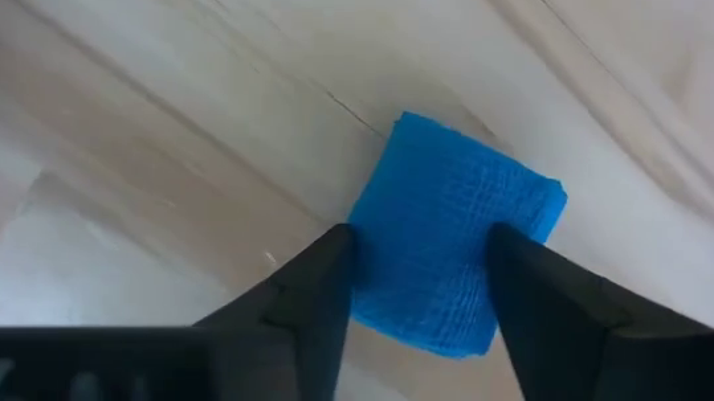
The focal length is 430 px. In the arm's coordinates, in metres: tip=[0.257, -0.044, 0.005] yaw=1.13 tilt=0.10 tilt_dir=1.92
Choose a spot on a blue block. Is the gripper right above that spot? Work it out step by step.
Blue block: at (462, 222)
Where the gripper would land: (419, 237)
Gap right in the image ≈ 0.009 m
Gap up in the image ≈ 0.007 m
Image right, in the arm's axes = (cos(yaw), sin(yaw)) = (cos(1.13), sin(1.13)) = (0.427, 0.904)
Image up, in the arm's axes = (-sin(yaw), cos(yaw)) = (-0.904, 0.427)
Move = gap right × image right + gap up × image up = 0.009 × (0.427, 0.904) + 0.007 × (-0.904, 0.427) = (-0.002, 0.011) m
Goal = tip + move = (0.257, -0.044) + (-0.002, 0.011) = (0.255, -0.033) m
Length of the move = √((-0.002)² + 0.011²) = 0.011 m
Lined up (within 0.02 m)? 0.011 < 0.02, so yes
